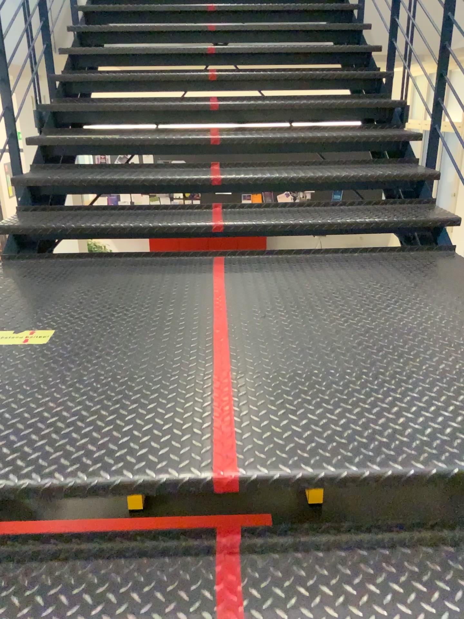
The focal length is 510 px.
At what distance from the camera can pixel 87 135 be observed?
9.37 ft

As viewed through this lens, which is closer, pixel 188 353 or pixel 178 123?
pixel 188 353

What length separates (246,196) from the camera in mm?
2693

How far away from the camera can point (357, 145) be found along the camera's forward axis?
294 cm

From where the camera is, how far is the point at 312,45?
3.72 meters

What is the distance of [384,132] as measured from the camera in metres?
2.98

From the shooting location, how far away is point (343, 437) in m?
1.10

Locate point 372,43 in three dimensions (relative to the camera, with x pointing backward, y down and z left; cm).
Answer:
(-360, -181, -99)

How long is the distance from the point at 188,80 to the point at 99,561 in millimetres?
3151

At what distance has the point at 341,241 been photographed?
8.09 feet

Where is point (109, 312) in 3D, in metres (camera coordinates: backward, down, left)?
(-1.78, 0.03, 0.42)

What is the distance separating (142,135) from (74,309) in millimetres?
1531

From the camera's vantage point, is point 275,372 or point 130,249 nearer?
point 275,372

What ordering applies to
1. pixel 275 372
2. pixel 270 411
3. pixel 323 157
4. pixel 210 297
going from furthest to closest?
pixel 323 157, pixel 210 297, pixel 275 372, pixel 270 411

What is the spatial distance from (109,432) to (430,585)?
0.70m

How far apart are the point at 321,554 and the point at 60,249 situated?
1911 millimetres

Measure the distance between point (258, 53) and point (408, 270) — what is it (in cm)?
229

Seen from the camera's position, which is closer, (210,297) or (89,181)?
(210,297)

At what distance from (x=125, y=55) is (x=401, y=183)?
83.9 inches

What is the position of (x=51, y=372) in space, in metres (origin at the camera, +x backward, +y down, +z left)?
(-1.38, 0.19, 0.48)

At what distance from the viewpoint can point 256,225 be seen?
2.51 metres

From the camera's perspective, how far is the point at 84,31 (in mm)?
3656

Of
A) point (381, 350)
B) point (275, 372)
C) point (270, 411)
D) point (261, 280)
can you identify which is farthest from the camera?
point (261, 280)
